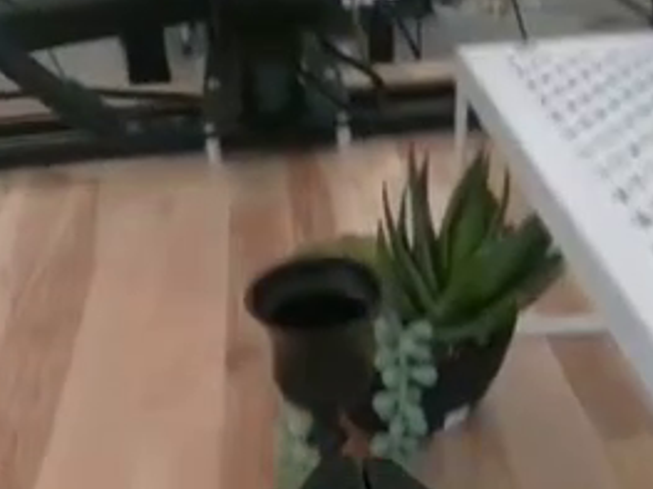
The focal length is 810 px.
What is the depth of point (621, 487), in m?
0.347
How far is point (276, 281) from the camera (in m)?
0.188
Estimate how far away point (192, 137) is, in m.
0.656
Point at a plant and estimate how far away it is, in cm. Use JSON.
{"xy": [468, 269], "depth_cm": 31.9}
